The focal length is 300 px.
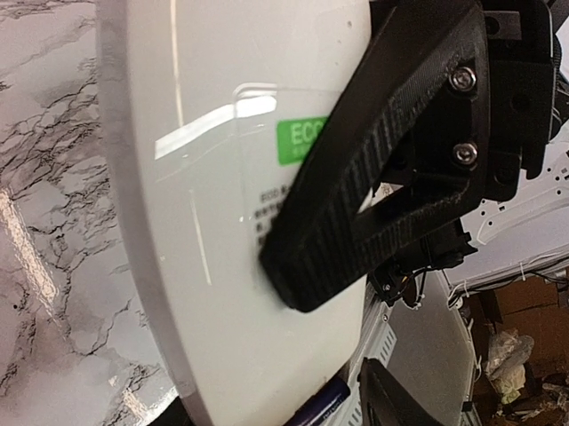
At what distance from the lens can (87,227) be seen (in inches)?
7.55

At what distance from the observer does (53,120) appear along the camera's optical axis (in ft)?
0.625

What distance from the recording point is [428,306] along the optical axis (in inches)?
21.60

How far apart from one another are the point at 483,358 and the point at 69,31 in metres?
2.164

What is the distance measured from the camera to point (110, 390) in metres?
0.160

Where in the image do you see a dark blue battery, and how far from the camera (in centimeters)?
(324,406), 8.0 centimeters

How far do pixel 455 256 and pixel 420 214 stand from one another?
15.38 inches

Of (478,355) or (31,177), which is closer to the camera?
(31,177)

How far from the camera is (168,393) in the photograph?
189 mm

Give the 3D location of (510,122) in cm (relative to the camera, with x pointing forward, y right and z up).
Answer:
(7.3, 6.9, 3.0)

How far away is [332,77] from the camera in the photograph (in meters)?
0.047

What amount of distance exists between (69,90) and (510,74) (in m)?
0.311

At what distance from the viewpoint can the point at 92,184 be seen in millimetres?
205

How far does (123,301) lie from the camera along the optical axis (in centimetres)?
19.3

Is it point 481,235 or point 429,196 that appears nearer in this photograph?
point 429,196

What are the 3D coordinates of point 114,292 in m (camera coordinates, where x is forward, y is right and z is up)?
(0.191, -0.129, -0.054)

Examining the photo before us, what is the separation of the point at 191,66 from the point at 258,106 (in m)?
0.011

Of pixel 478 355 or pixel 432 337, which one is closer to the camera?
pixel 432 337
